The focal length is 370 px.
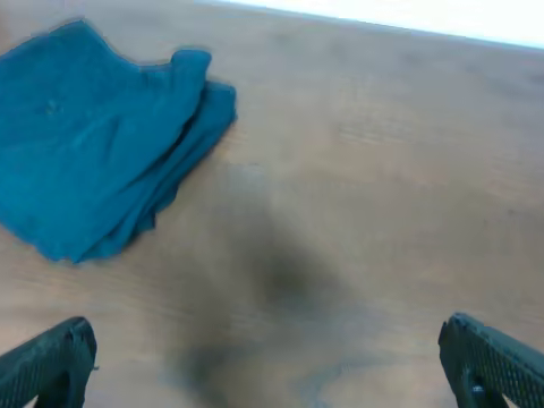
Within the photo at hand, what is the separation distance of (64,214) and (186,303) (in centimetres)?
12.1

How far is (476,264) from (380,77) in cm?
28.7

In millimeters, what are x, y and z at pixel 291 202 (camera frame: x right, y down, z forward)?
(20, -2, 375)

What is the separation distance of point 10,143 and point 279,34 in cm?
38.6

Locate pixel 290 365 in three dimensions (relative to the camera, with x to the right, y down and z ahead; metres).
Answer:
(0.014, 0.126, 0.286)

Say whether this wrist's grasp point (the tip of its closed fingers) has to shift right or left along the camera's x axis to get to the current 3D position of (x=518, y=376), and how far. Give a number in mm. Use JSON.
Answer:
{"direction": "right", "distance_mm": 47}

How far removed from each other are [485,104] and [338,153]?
0.240m

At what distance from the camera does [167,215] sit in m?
0.353

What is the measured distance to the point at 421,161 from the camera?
0.425 metres

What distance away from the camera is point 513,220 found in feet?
1.272

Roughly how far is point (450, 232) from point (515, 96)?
0.918 feet

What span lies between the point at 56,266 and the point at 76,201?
0.064 meters

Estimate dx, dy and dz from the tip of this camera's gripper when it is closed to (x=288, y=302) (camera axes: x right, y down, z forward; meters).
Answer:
(0.016, 0.050, 0.219)

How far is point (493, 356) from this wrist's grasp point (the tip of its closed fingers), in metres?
0.051

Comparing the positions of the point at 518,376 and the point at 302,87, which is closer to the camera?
the point at 518,376

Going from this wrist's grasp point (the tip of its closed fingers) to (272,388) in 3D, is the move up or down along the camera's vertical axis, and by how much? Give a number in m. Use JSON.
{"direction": "down", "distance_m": 0.104}

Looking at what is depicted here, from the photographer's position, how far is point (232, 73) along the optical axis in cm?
48.9

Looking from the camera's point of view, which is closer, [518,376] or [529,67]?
[518,376]

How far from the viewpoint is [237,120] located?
43.6 centimetres

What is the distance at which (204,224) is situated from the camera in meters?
0.351

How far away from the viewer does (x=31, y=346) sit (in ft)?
0.241

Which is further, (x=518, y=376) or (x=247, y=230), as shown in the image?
(x=247, y=230)

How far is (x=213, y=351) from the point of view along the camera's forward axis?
28.6 centimetres

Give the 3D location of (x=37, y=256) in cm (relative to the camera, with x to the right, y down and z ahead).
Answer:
(-20.4, 4.6, 31.6)

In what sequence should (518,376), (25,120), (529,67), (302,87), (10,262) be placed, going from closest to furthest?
1. (518,376)
2. (10,262)
3. (25,120)
4. (302,87)
5. (529,67)

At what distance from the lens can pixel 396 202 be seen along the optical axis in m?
0.387

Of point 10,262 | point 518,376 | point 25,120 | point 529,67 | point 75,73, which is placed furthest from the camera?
point 529,67
